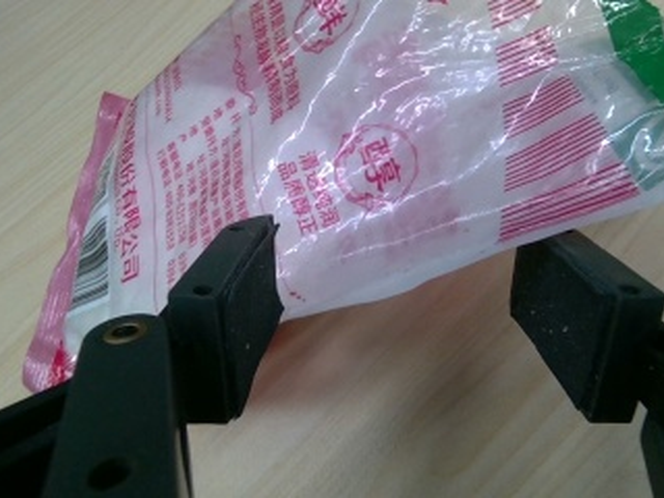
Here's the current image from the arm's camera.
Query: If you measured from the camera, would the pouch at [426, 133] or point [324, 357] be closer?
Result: Looks like the pouch at [426, 133].
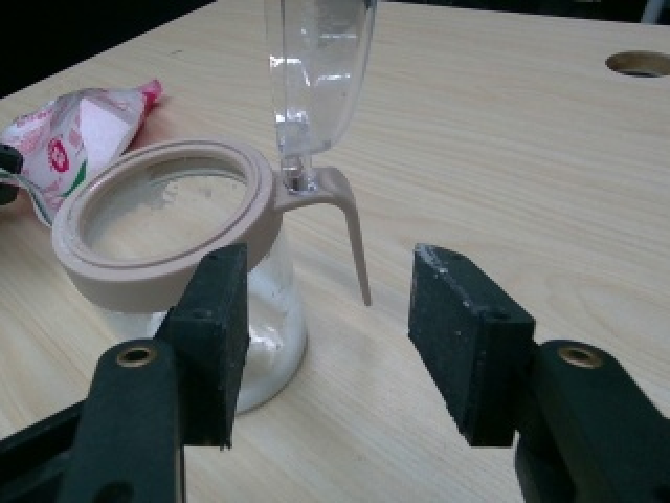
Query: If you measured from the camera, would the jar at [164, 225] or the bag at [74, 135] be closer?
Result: Looks like the jar.
